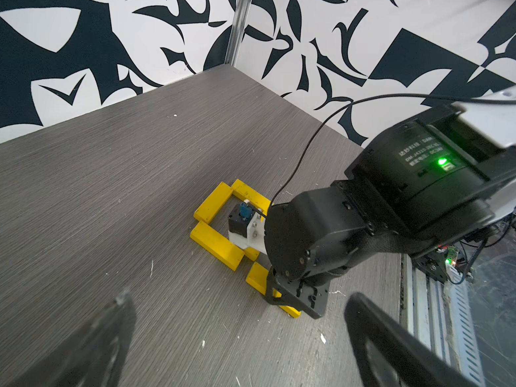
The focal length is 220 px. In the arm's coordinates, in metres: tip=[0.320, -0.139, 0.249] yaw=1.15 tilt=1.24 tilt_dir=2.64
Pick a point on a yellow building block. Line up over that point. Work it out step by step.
Yellow building block: at (215, 200)
Spot straight below the gripper: (185, 370)
Offset right in the picture ≈ 0.018 m
Offset up in the picture ≈ 0.229 m
Picture right, in the arm's axes = (cos(yaw), sin(yaw)) = (cos(1.15), sin(1.15)) = (0.408, 0.913)
Picture up, in the arm's axes = (-sin(yaw), cos(yaw)) = (-0.913, 0.408)
Move = offset right · picture right + offset up · picture up = 0.018 · (0.408, 0.913) + 0.229 · (-0.913, 0.408) = (-0.202, 0.110) m
Goal = tip + move = (0.320, -0.139) + (-0.202, 0.110) = (0.118, -0.029) m
Length of the move = √((-0.202)² + 0.110²) = 0.230 m
Lined up already (within 0.02 m)? 0.230 ≥ 0.02, so no
